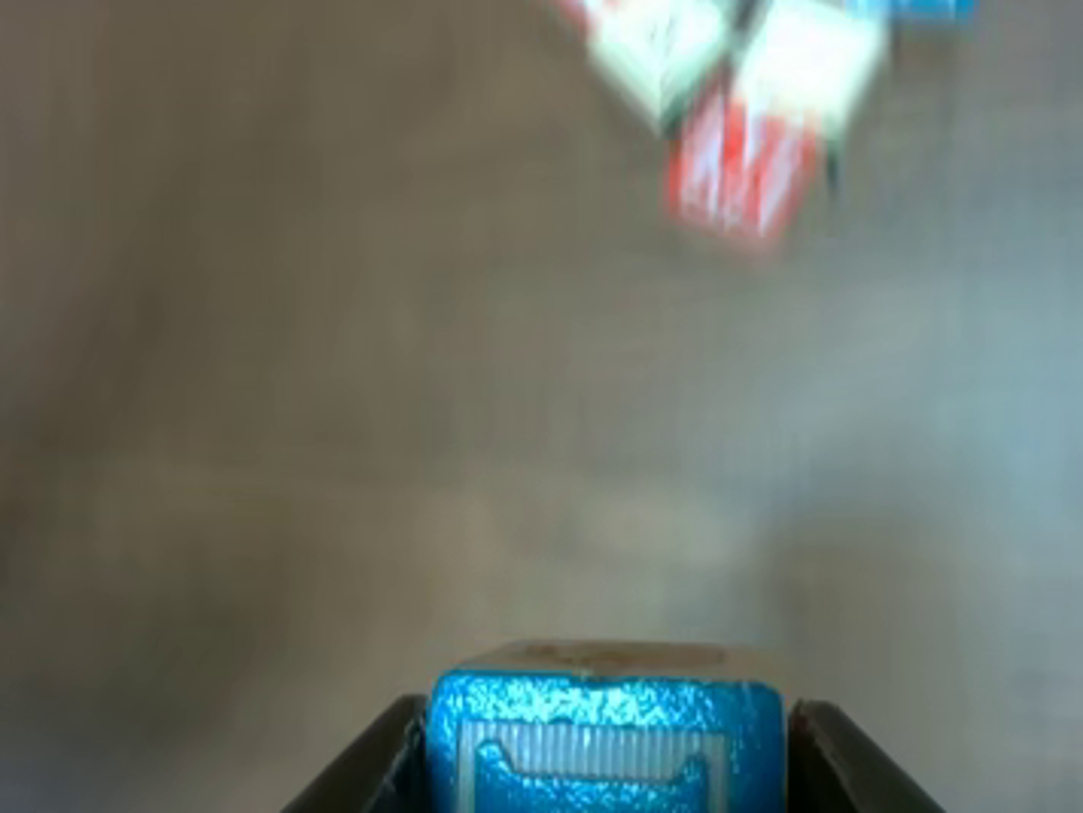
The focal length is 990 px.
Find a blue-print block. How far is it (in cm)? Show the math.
Location: (603, 744)
Edges: (436, 793), (783, 793)
Apparent span = 783 - 436 = 347 px
True span ≈ 2.9 cm
Depth = focal length × true span / apparent span = 990 × 2.9 / 347 = 8.3 cm
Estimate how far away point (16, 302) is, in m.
0.328
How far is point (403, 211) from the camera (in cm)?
29.2
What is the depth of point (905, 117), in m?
0.255
